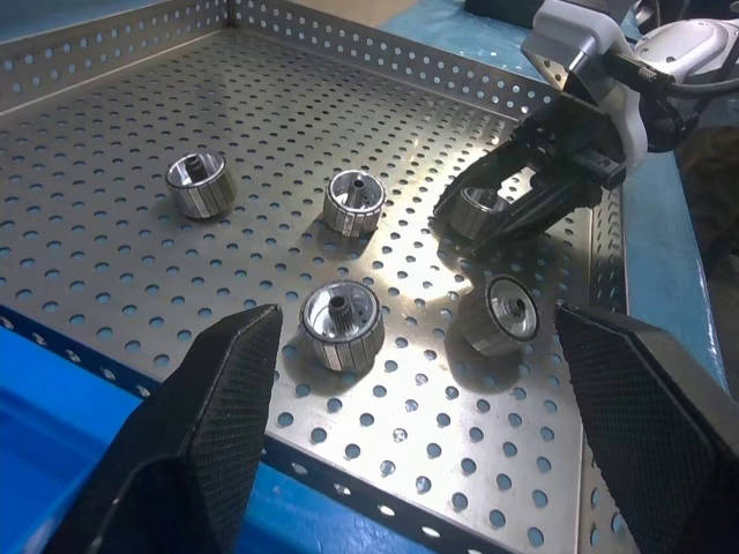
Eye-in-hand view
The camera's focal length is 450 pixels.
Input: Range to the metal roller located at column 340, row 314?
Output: The depth is 192 millimeters.
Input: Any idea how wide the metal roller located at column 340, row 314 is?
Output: About 34 millimeters across.
